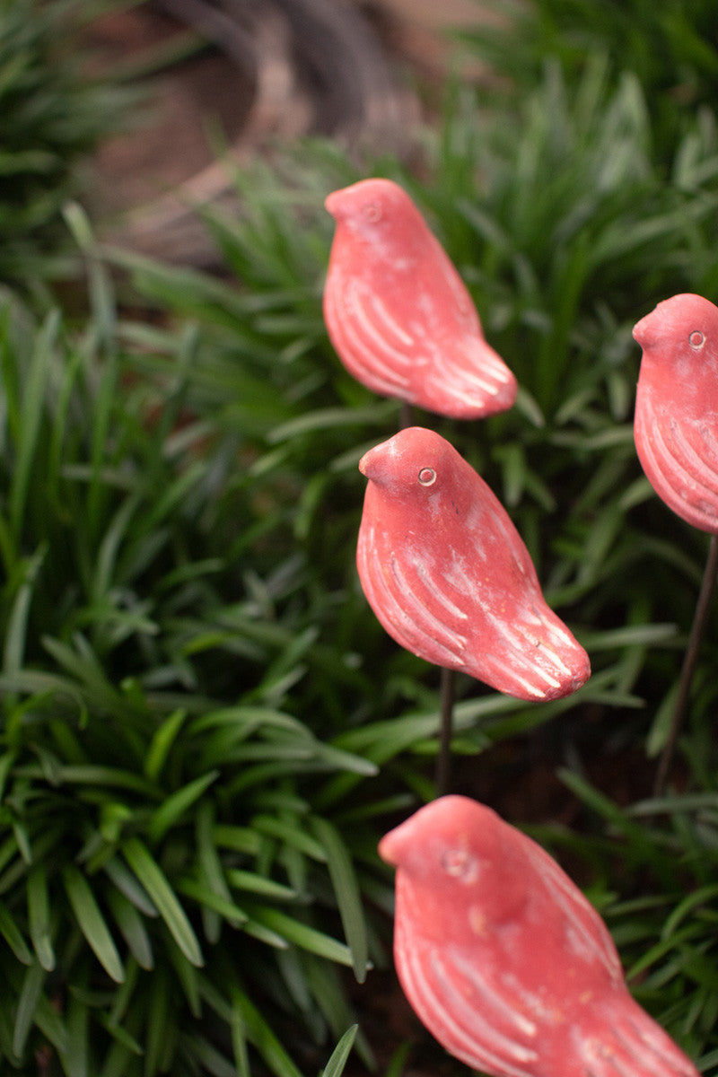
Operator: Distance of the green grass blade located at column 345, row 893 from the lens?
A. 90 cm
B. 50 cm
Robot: B.
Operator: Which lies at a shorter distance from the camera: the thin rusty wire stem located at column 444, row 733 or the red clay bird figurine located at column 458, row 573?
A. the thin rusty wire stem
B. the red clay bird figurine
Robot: B.
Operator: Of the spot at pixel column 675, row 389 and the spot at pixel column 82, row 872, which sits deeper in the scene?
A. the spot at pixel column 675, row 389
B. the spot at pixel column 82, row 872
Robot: B.
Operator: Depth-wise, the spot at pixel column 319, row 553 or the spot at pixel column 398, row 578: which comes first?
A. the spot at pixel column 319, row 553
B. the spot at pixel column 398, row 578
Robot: B.
